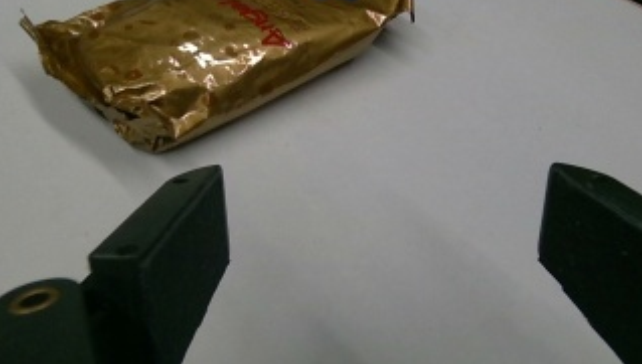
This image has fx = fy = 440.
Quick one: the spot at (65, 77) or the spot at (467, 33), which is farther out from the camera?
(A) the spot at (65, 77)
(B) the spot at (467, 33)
(B) the spot at (467, 33)

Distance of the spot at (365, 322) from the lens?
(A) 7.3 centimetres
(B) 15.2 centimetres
(B) 15.2 centimetres

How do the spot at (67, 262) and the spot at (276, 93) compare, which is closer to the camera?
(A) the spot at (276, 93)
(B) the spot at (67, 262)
(B) the spot at (67, 262)

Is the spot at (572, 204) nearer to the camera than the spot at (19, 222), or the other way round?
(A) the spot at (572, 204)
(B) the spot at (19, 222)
(A) the spot at (572, 204)

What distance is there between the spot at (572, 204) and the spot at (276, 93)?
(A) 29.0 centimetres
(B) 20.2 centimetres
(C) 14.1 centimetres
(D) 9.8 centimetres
(C) 14.1 centimetres

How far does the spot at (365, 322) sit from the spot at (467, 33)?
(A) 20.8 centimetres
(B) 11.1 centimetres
(A) 20.8 centimetres

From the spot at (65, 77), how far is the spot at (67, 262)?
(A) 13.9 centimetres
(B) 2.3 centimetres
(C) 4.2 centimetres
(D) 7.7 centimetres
(D) 7.7 centimetres

